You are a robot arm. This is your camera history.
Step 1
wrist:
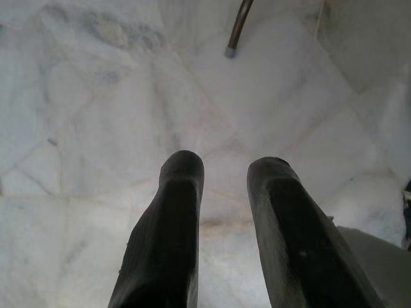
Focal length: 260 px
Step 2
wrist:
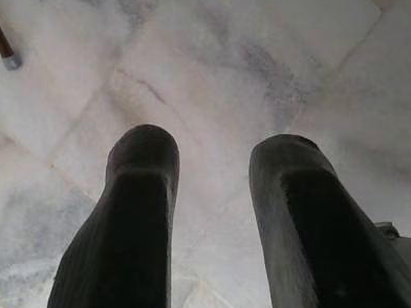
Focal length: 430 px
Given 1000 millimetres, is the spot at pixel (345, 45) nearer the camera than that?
Yes
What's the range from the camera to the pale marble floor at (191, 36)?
665 millimetres
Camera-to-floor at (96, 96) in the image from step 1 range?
710 millimetres
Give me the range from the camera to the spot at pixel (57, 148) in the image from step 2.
700 millimetres
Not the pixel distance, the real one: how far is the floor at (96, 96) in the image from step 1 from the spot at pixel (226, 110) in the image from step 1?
359 millimetres
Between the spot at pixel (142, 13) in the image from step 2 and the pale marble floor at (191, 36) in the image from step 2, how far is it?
90 millimetres
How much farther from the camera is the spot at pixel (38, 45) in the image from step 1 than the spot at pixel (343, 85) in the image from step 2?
103 millimetres
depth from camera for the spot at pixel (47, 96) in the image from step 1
735 millimetres
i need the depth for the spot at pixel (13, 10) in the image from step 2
701 millimetres
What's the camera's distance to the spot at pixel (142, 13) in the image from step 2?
673 millimetres
